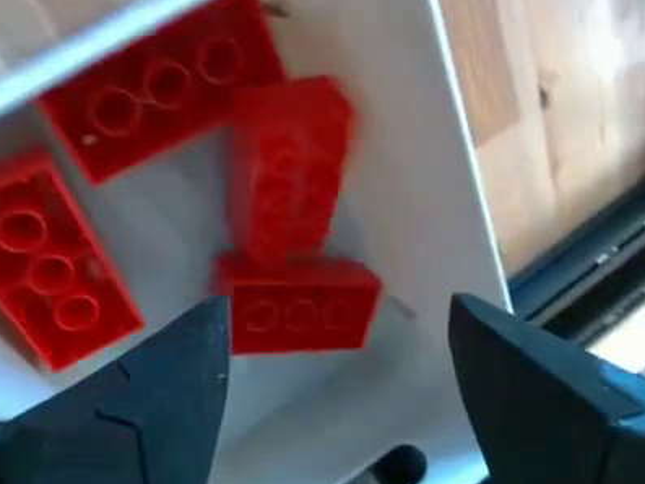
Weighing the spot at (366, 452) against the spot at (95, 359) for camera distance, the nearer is the spot at (95, 359).
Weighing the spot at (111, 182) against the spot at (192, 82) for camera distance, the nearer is the spot at (192, 82).
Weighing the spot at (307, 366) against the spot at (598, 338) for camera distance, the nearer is the spot at (307, 366).
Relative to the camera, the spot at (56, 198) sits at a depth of 0.147 metres.
